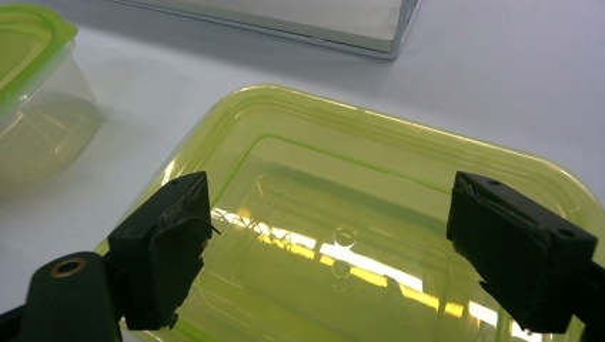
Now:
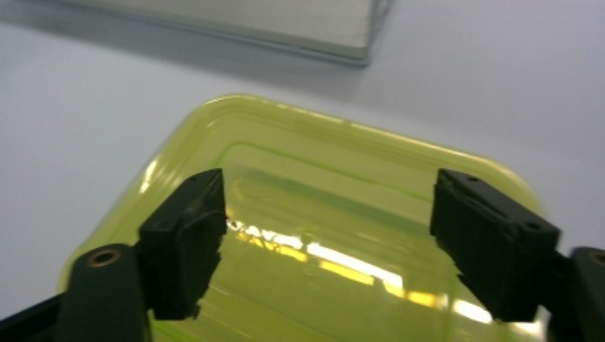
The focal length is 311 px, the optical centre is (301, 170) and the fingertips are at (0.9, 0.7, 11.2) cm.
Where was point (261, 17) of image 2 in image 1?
[285, 8]
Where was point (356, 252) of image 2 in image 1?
[383, 255]
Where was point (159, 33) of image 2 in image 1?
[183, 23]
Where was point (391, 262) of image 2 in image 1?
[424, 267]
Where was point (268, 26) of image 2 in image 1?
[293, 16]
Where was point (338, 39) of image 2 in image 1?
[365, 31]
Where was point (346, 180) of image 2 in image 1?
[373, 177]
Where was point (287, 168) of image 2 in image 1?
[313, 164]
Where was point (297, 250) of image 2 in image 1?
[310, 248]
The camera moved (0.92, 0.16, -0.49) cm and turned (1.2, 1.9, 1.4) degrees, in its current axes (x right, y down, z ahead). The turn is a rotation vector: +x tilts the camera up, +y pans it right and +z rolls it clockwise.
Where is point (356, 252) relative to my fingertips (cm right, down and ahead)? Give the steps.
Match in image 1: (383, 255)
Lens distortion: small
Corrected for the turn = (383, 255) rotated by (-1.2, -1.9, -1.4) degrees = (375, 259)
Shift in x = 375 − 356 = 19 px
Pixels from centre = 375 − 301 = 74 px
Depth = (focal length × move right − pixels from centre × move ahead) ÷ shift = (311 × 0.92 − 74 × (-0.49)) ÷ 19 = (286.12 − (-36.26)) ÷ 19 = 322.38 ÷ 19 = 17.0 cm
Right of the camera = (x − centre x) × depth ÷ focal length = (356 − 301) × 17.0 ÷ 311 = 3.0 cm
Down from the camera = (y − centre y) × depth ÷ focal length = (252 − 170) × 17.0 ÷ 311 = 4.5 cm
From the fingertips = (right, down, depth) − fingertips = (3.0, 4.5, 17.0) − (0.9, 0.7, 11.2) = (2.1, 3.8, 5.8) cm
Between the fingers? no
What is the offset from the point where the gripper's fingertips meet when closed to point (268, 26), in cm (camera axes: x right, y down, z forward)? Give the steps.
Match in image 1: (293, 16)
Lens distortion: small
Corrected for the turn = (293, 16) rotated by (-1.2, -1.9, -1.4) degrees = (279, 24)
Shift in x = 279 − 268 = 11 px
Pixels from centre = 279 − 301 = -22 px
Depth = (focal length × move right − pixels from centre × move ahead) ÷ shift = (311 × 0.92 − (-22) × (-0.49)) ÷ 11 = (286.12 − 10.78) ÷ 11 = 275.34 ÷ 11 = 25.0 cm
Right of the camera = (x − centre x) × depth ÷ focal length = (268 − 301) × 25.0 ÷ 311 = -2.7 cm
Down from the camera = (y − centre y) × depth ÷ focal length = (26 − 170) × 25.0 ÷ 311 = -11.6 cm
From the fingertips = (right, down, depth) − fingertips = (-2.7, -11.6, 25.0) − (0.9, 0.7, 11.2) = (-3.6, -12.3, 13.8) cm
Between the fingers? no
